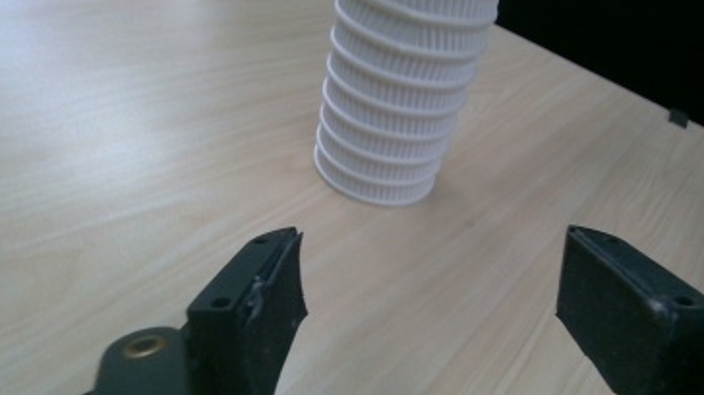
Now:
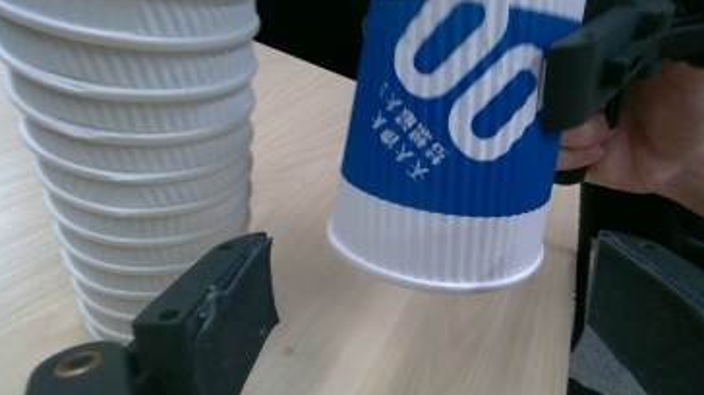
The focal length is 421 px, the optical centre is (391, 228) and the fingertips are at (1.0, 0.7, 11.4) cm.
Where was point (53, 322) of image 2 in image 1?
[293, 160]
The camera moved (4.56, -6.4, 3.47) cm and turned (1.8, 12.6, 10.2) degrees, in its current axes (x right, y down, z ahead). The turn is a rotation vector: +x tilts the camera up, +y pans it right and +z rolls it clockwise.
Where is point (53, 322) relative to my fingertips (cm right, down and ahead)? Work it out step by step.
In image 1: (293, 160)
Lens distortion: small
Corrected for the turn = (293, 160) rotated by (-1.8, -12.6, -10.2) degrees = (179, 197)
Shift in x = 179 - 53 = 126 px
Pixels from centre = 179 - 391 = -212 px
Depth = (focal length × move right - pixels from centre × move ahead) / shift = (421 × 4.56 - (-212) × 3.47) / 126 = (1919.76 - (-735.64)) / 126 = 2655.4 / 126 = 21.1 cm
Right of the camera ≈ -17.1 cm
Down from the camera ≈ 4.7 cm
From the fingertips = (right, down, depth) - fingertips = (-17.1, 4.7, 21.1) - (1.0, 0.7, 11.4) = (-18.1, 4.0, 9.7) cm
Between the fingers? no
